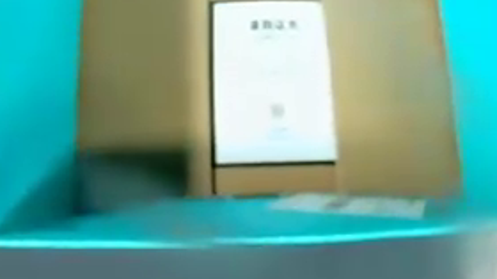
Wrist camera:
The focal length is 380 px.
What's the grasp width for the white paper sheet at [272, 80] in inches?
Roughly 4.4 inches

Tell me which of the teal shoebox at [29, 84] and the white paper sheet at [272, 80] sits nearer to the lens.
The teal shoebox

